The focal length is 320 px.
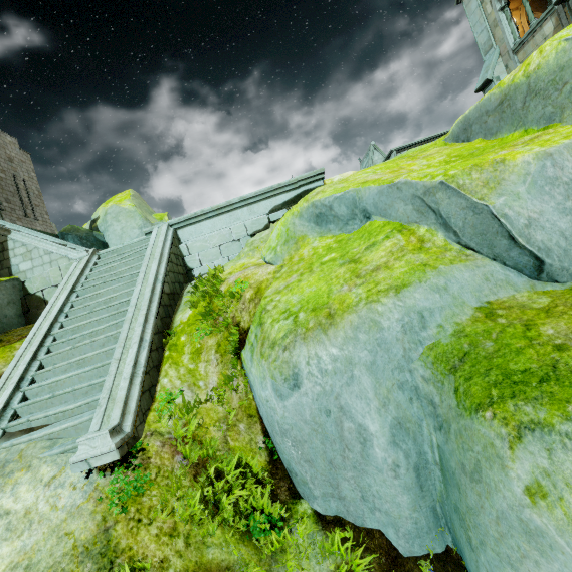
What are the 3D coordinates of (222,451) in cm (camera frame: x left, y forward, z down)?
(101, 507, 263)

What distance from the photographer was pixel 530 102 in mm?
5704

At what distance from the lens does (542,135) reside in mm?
4780

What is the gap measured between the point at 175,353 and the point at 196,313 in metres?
0.93

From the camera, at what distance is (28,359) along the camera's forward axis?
6644 millimetres

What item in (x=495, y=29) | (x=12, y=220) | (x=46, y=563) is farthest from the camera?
(x=12, y=220)

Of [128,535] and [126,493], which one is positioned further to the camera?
[126,493]

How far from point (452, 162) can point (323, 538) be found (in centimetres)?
666

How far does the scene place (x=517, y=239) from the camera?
4017 millimetres

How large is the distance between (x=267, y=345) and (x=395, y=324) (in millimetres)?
1899

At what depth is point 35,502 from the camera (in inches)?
169

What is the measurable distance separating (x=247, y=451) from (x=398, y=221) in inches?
182

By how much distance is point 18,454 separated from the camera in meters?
4.99

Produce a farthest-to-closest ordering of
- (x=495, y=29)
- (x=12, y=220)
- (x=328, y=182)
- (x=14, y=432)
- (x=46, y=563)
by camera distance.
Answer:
1. (x=12, y=220)
2. (x=495, y=29)
3. (x=328, y=182)
4. (x=14, y=432)
5. (x=46, y=563)

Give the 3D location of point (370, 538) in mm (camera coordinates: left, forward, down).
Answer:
(-1066, 4080, 3194)

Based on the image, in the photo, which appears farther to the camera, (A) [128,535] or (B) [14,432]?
(B) [14,432]

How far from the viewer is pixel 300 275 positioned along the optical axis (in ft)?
19.8

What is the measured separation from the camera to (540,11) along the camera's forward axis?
14.1m

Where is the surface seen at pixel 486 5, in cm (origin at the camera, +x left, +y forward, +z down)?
(-782, 1278, -1099)

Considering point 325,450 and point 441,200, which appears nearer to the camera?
point 325,450

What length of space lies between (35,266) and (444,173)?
37.9ft

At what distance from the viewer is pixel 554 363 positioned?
308 centimetres

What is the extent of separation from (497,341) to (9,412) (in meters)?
7.92
